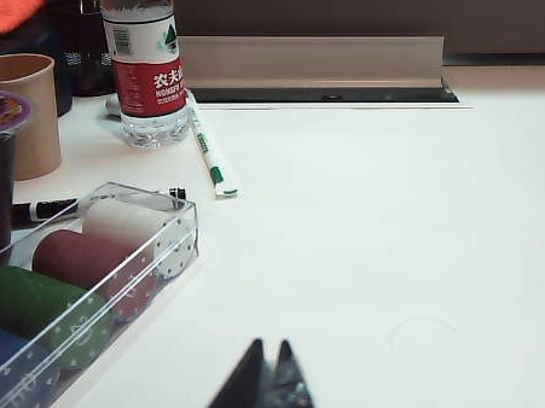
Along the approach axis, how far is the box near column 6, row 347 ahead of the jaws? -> Roughly 12.1 centimeters ahead of the tips.
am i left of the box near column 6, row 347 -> no
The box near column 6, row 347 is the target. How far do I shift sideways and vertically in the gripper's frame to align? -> The gripper should go 14.6 centimeters to the left and 13.8 centimeters down.
